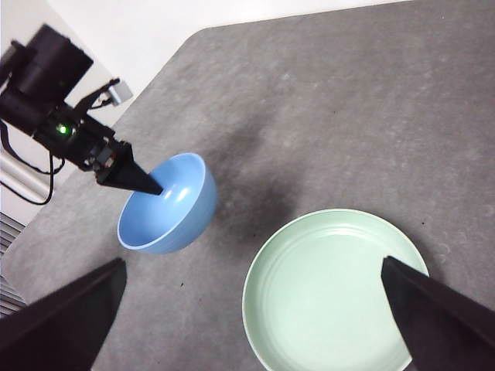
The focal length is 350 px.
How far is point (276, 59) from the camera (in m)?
0.71
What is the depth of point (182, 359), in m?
0.42
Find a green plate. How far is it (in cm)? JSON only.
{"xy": [317, 313], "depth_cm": 37.8}
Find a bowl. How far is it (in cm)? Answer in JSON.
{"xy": [157, 224], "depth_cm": 46.1}
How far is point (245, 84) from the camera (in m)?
0.71
